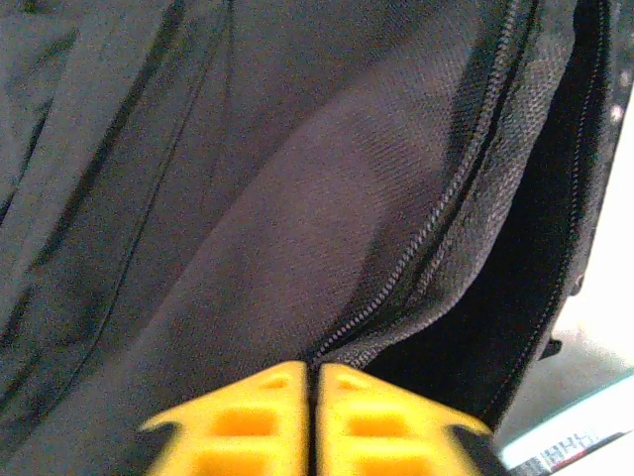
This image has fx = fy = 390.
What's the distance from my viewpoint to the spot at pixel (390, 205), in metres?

0.101 metres

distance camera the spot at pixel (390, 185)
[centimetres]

10.2 centimetres

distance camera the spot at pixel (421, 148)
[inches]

3.9 inches

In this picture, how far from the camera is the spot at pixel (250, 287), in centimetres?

11.9 centimetres

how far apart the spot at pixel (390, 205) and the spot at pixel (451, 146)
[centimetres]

2.0 centimetres

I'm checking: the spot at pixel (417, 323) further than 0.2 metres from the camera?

no

